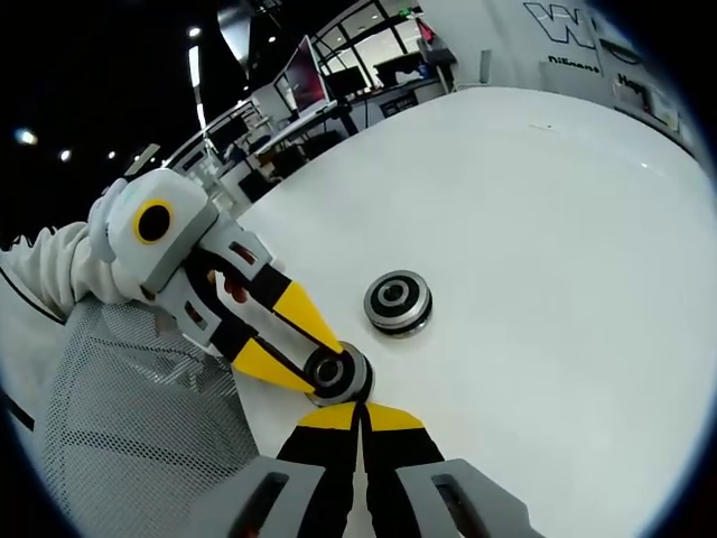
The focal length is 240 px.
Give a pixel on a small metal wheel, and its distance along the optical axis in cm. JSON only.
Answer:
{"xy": [337, 373], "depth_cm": 12.7}

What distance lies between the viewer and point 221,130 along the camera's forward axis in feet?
7.300

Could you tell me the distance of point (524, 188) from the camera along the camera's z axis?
0.599 ft

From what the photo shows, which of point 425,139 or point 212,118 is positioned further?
point 212,118

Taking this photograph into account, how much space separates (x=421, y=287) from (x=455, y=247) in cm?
5.9

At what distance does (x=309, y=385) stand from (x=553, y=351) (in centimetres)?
14.2

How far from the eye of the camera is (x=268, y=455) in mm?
124

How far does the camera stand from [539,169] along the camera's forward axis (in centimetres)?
19.2

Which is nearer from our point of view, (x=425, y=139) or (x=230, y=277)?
(x=230, y=277)

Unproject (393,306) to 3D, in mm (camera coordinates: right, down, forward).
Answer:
(19, 12, 140)

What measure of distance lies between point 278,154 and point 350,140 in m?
2.698

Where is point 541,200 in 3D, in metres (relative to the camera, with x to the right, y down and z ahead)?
(0.170, -0.081, 0.165)

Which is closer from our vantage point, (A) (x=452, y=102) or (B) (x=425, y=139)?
(B) (x=425, y=139)

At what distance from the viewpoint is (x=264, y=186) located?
2.922 meters

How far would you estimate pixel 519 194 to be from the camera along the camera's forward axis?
7.15 inches

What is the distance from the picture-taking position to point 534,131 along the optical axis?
9.93 inches

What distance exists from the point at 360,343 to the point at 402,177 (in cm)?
22.7

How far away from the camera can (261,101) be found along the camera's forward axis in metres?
3.058
